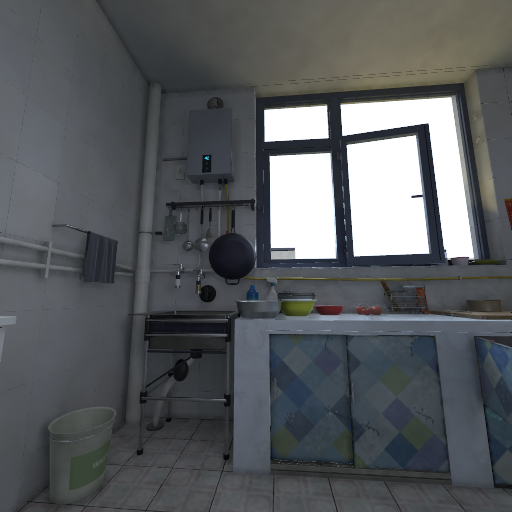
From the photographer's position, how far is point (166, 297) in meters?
2.07

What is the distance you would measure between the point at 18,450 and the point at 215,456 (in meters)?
0.93

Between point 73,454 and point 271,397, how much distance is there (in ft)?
3.11

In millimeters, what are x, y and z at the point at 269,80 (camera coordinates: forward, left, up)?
(2241, -120, 1560)

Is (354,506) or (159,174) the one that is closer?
(354,506)

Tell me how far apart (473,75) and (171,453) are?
11.982 feet

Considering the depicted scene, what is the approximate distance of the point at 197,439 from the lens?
1.63 meters

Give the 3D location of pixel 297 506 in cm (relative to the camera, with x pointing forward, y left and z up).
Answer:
(110.5, -18.2, -109.8)

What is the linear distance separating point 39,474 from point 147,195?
1.78m

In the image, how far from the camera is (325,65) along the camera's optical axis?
2097 millimetres

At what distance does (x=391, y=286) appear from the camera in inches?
75.63

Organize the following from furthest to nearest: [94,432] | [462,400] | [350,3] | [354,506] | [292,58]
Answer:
[292,58]
[350,3]
[462,400]
[94,432]
[354,506]

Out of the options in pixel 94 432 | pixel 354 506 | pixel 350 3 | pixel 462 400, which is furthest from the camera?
pixel 350 3

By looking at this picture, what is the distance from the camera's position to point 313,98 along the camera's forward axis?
7.803 ft

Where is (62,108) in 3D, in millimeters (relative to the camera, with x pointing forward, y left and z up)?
(1363, 1046, 797)

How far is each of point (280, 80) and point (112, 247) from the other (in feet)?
6.52

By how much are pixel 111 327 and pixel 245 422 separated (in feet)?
3.56

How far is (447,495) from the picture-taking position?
1.16m

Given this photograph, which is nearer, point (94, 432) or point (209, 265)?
point (94, 432)

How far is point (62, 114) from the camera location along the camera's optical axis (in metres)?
1.36

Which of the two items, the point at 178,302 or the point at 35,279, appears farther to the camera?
the point at 178,302

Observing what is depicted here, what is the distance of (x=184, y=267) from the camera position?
6.875ft

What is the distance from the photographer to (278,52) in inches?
78.12
